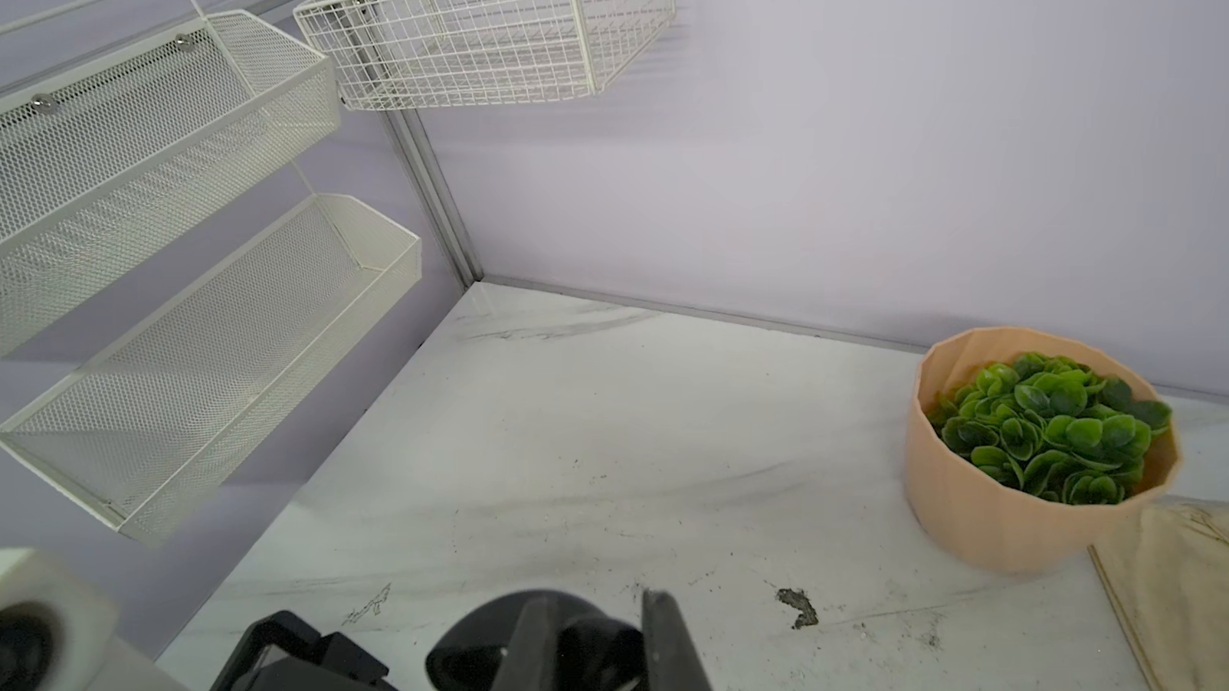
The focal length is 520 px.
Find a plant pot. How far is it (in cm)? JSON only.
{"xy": [1004, 529], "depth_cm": 32.9}
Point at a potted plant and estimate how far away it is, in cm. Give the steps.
Location: (1040, 433)
Edges: (1019, 571), (1064, 339)
Size in pixels = √((1064 - 1019)² + (571 - 339)²) = 236 px
Actual size ≈ 15.5 cm
Depth = focal length × actual size / size in pixels = 520 × 15.5 / 236 = 34.2 cm
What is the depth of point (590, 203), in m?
0.64
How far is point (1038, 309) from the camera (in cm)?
47.4
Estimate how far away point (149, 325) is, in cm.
46.1
